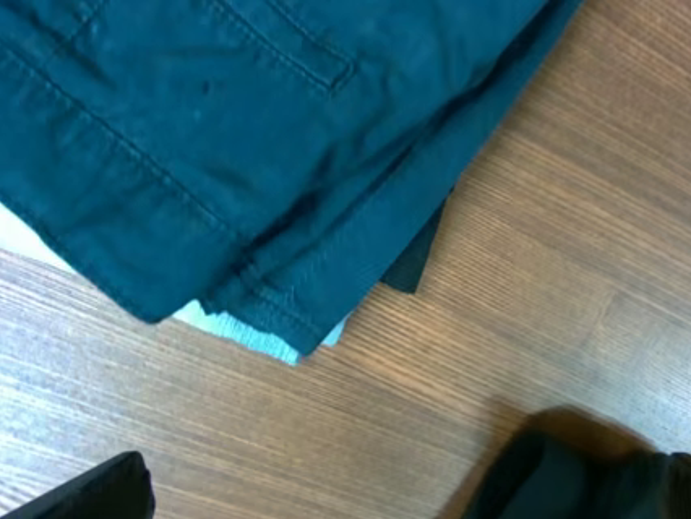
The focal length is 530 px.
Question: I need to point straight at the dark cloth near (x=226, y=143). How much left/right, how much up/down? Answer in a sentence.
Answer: Aligning the claw with the dark cloth near (x=226, y=143) in the gripper's frame takes 5.6 cm left and 4.3 cm up.

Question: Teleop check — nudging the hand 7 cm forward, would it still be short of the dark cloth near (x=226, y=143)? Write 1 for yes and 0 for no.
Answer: 1

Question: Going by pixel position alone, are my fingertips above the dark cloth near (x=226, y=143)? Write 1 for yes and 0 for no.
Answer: 0.

